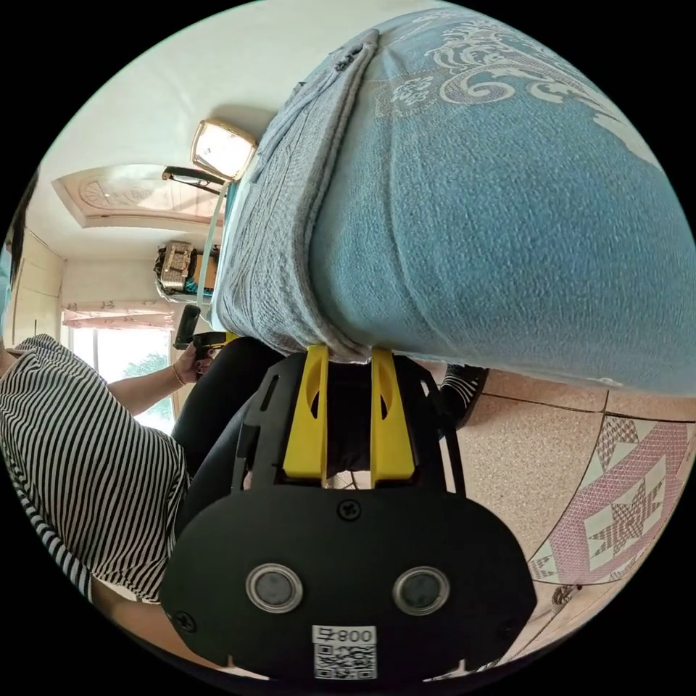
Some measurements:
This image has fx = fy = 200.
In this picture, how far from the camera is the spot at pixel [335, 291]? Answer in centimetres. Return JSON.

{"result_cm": 11.2}

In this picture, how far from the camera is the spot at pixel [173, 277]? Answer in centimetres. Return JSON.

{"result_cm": 159.3}

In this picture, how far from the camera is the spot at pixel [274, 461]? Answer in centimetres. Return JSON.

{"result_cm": 6.1}

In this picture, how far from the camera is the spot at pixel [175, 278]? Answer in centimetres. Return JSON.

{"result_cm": 161.5}

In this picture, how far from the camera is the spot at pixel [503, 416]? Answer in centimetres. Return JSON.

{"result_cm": 43.7}

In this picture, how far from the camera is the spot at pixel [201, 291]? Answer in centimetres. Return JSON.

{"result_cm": 86.1}

